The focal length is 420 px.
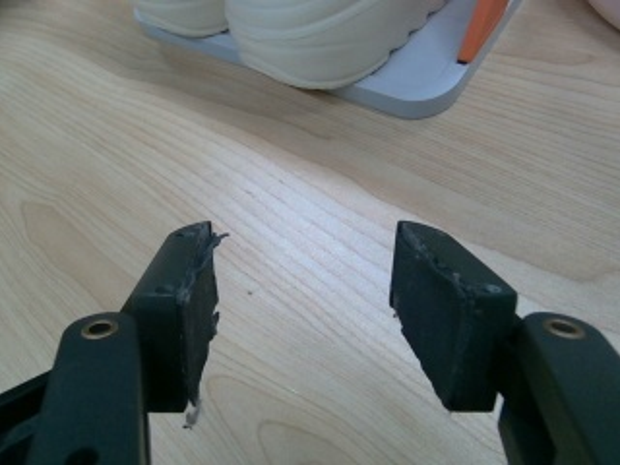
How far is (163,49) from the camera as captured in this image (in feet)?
0.940

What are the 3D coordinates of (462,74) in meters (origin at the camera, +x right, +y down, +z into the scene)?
(0.072, -0.075, 0.208)

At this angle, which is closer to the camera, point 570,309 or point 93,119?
point 570,309

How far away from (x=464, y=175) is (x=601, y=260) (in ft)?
0.202

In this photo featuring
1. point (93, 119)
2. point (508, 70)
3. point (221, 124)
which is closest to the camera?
point (508, 70)

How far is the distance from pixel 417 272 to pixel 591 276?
11.3 centimetres

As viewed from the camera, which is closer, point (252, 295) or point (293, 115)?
point (252, 295)

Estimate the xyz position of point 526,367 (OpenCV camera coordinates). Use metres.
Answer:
(0.033, 0.021, 0.068)

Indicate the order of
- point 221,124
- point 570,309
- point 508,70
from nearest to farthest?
point 570,309
point 508,70
point 221,124

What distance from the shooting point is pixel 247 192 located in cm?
21.7

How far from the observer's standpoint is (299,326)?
0.180 metres

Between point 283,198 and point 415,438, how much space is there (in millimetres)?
118

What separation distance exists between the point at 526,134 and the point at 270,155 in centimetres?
12.2

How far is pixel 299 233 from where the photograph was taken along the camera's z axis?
0.657 feet

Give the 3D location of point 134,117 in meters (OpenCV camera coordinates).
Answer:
(-0.113, -0.074, 0.262)

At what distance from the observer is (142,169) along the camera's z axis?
0.786 ft

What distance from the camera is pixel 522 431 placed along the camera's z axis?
0.069 metres

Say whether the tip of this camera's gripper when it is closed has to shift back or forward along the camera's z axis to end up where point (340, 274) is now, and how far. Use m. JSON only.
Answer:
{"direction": "forward", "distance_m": 0.075}

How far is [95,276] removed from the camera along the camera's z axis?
212mm

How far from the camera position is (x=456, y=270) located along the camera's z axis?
0.080m

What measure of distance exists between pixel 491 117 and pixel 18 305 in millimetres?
262

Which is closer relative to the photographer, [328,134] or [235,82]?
[328,134]

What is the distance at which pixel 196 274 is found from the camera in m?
0.079

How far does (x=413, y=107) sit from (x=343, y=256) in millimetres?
82

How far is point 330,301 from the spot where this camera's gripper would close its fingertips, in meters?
0.075

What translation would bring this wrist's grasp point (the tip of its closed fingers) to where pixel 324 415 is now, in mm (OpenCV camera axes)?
(7, 64, 51)

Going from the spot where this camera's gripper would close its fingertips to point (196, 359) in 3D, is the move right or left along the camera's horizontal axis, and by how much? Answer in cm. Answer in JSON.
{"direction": "left", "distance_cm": 2.0}
